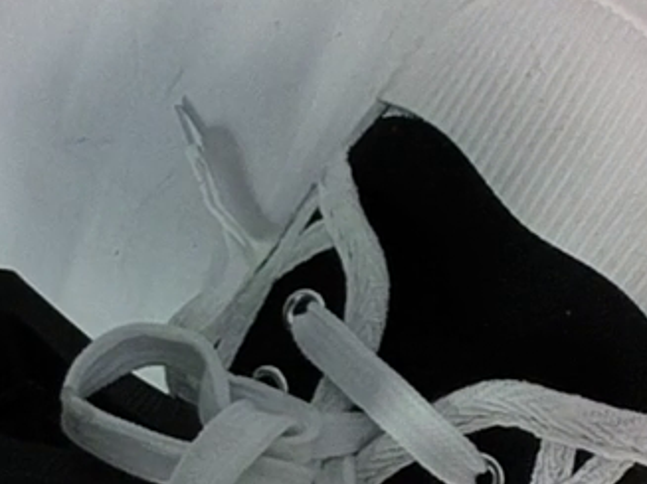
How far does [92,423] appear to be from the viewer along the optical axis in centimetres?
10.2

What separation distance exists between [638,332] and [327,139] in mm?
109

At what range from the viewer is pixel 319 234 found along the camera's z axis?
123 millimetres

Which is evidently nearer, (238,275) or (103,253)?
(238,275)

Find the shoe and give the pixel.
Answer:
(537,285)

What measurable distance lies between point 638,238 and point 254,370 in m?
0.071

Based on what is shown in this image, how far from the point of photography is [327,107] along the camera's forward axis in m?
0.182

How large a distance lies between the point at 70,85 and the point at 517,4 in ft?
0.747

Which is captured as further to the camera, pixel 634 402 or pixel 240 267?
pixel 240 267

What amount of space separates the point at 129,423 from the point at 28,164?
24.2 centimetres

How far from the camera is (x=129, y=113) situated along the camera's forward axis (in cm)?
24.7

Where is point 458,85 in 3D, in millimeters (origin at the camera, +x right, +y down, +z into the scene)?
(22, -26, 109)

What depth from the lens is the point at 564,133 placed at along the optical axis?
0.099 m

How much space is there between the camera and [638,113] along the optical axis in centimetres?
9.1

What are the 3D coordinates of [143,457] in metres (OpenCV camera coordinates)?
(-0.028, 0.034, 0.100)

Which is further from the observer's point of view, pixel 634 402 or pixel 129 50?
pixel 129 50

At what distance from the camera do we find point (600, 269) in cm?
9.6

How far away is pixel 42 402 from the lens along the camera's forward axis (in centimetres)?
13.5
